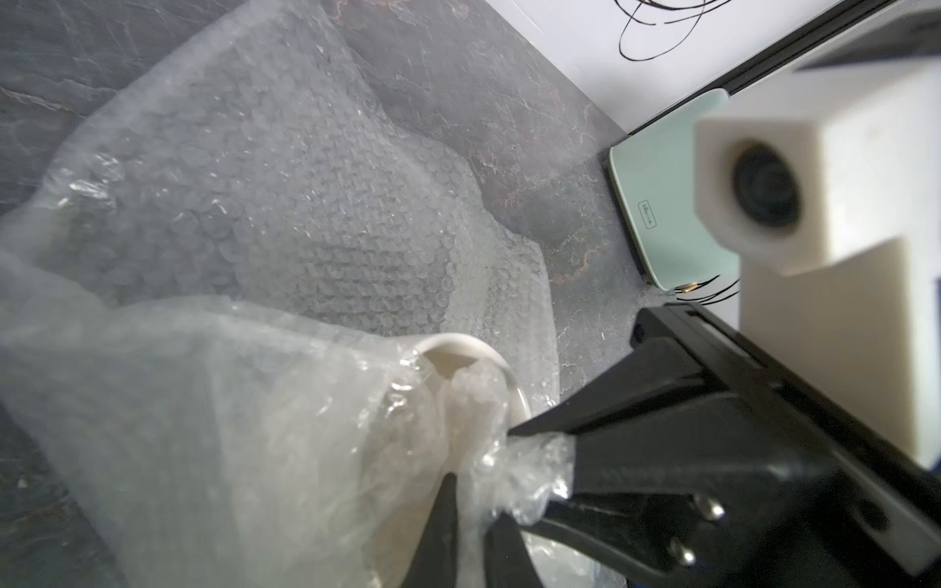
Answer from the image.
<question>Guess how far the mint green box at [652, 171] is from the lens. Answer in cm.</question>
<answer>45.7 cm</answer>
